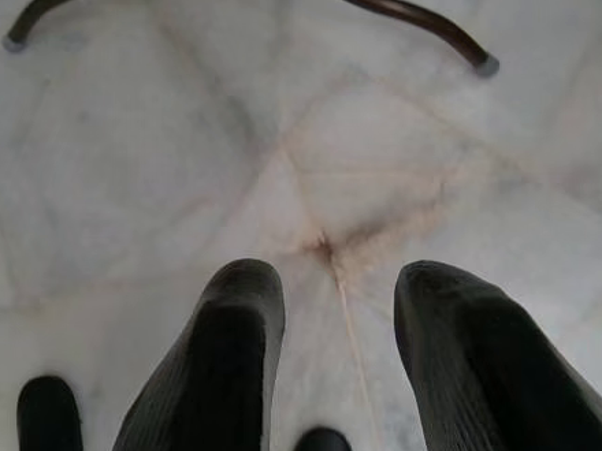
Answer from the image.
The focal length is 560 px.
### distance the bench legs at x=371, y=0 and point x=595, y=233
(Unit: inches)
Taking depth into account, the bench legs at x=371, y=0 and point x=595, y=233 are 14.7 inches apart.

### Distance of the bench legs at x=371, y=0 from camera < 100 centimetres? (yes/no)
yes

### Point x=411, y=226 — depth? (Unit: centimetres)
Seen from the camera, point x=411, y=226 lies at a depth of 66.7 centimetres.

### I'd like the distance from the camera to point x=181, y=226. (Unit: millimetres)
The distance between the lens and point x=181, y=226 is 668 millimetres.

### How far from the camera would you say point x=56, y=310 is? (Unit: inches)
From the lens, point x=56, y=310 is about 25.3 inches away.

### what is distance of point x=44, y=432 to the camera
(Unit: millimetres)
The estimated depth of point x=44, y=432 from the camera is 581 millimetres.

